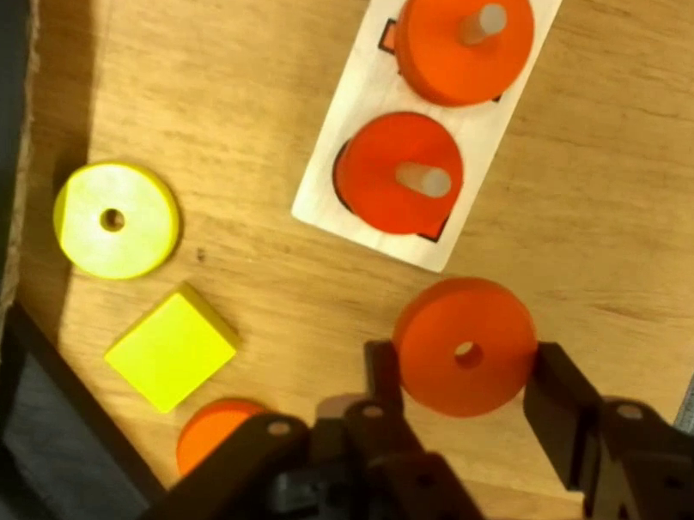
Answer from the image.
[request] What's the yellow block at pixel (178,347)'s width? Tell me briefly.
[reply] Roughly 35 mm.
